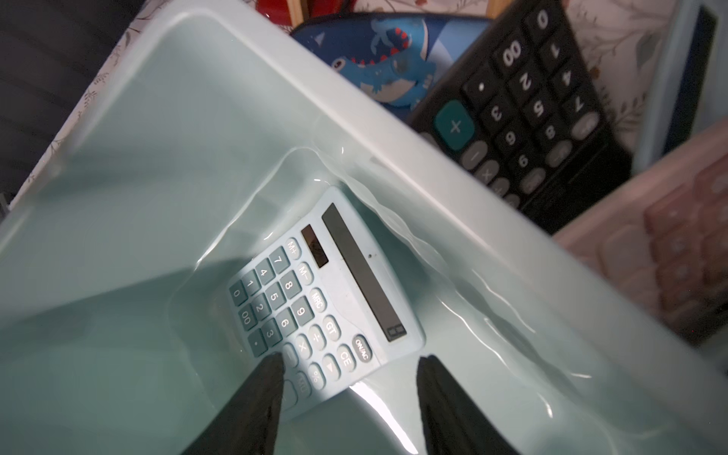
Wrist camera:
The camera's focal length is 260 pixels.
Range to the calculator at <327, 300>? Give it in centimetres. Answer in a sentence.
The scene depth at the calculator at <327, 300> is 19 cm.
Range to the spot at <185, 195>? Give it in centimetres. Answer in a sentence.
The scene depth at the spot at <185, 195> is 15 cm.
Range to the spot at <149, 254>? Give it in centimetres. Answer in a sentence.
The scene depth at the spot at <149, 254> is 16 cm.
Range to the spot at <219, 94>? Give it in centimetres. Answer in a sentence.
The scene depth at the spot at <219, 94> is 13 cm.
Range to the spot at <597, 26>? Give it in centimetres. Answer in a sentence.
The scene depth at the spot at <597, 26> is 20 cm.
